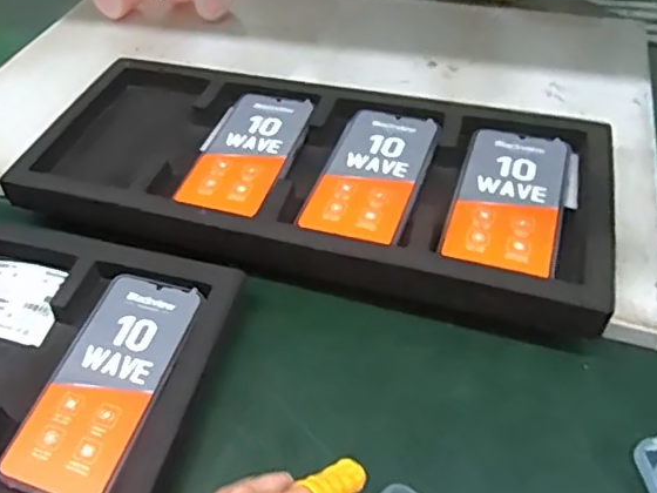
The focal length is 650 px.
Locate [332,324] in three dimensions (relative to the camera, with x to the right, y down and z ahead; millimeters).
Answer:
(0, 57, 490)

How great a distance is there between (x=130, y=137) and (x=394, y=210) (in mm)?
278

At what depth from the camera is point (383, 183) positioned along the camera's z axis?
1.811ft

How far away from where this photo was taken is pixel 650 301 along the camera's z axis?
494 mm

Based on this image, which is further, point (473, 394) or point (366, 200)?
point (366, 200)

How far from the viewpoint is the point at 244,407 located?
0.450 m

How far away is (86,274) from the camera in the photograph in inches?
19.50

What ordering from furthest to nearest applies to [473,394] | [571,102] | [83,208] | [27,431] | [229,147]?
[571,102], [229,147], [83,208], [473,394], [27,431]

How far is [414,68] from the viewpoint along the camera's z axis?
0.723 metres

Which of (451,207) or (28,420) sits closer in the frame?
(28,420)

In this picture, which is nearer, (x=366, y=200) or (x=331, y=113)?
(x=366, y=200)

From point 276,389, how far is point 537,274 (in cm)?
20.0

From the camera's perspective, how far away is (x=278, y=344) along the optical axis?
47.6cm

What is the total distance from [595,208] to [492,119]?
128 mm

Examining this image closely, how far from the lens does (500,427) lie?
44.4cm

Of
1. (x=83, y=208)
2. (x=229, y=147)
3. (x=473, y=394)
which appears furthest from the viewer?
(x=229, y=147)

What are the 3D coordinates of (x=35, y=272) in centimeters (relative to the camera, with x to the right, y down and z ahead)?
(-24.4, 2.2, 51.4)

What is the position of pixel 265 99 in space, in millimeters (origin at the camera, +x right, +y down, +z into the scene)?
(-64, -146, 637)

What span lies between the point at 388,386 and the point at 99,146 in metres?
0.361

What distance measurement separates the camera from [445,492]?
0.413 metres

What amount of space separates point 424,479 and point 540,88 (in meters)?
0.436

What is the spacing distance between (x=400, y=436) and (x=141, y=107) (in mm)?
420

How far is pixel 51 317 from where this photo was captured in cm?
48.8
